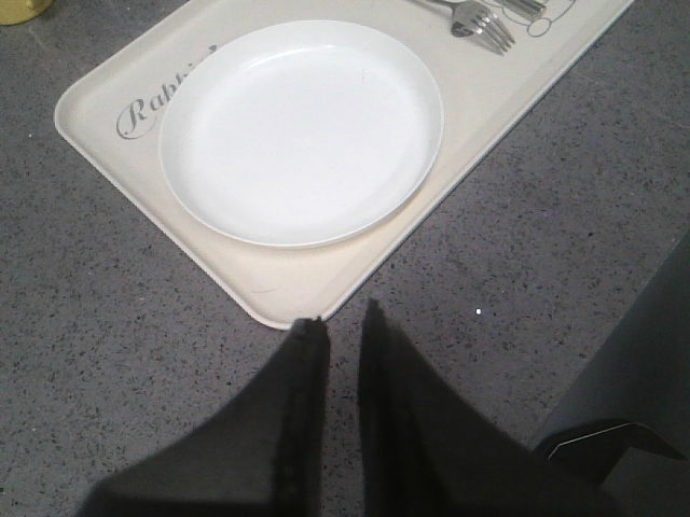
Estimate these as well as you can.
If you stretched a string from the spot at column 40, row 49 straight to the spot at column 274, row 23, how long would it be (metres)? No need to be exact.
0.19

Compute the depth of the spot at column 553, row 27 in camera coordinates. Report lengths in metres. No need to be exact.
0.38

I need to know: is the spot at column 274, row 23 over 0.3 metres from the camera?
Yes

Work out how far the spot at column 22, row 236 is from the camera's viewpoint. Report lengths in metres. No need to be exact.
0.34

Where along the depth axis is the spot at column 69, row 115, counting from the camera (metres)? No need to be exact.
0.38

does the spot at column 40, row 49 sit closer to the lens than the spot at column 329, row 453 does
No

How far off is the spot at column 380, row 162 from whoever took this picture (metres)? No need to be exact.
0.34

